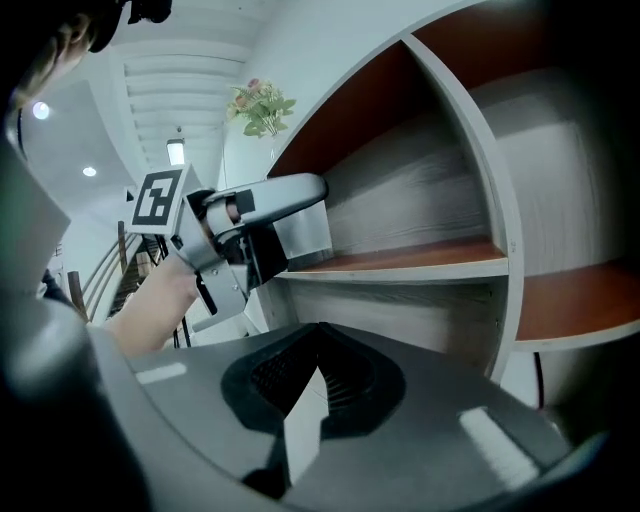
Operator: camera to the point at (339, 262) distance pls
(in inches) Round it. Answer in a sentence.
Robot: The point at (339, 262) sits 10 inches from the camera.
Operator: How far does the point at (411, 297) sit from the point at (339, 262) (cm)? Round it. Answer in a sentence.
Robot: The distance of the point at (339, 262) from the point at (411, 297) is about 15 centimetres.
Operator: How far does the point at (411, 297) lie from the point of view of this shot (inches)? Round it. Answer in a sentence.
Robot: The depth of the point at (411, 297) is 9 inches.
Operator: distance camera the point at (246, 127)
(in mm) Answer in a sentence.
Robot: The z-distance from the camera to the point at (246, 127) is 311 millimetres.
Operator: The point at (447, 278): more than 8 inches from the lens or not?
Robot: No.
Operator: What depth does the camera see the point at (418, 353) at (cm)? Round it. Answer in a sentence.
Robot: The range from the camera to the point at (418, 353) is 6 centimetres.
